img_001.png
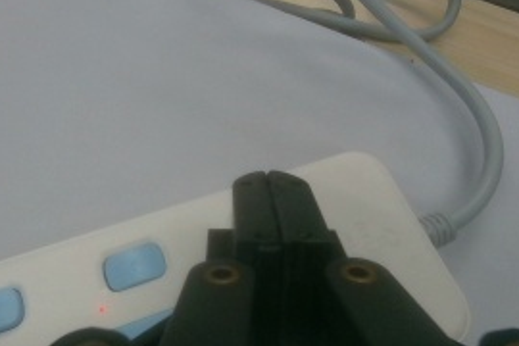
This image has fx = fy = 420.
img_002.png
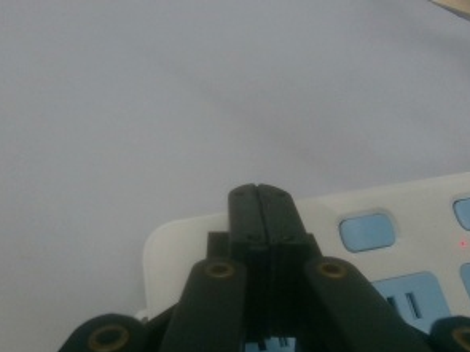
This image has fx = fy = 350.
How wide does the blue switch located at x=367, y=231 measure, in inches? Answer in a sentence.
A gripper closing on the blue switch located at x=367, y=231 needs an opening of about 0.5 inches.

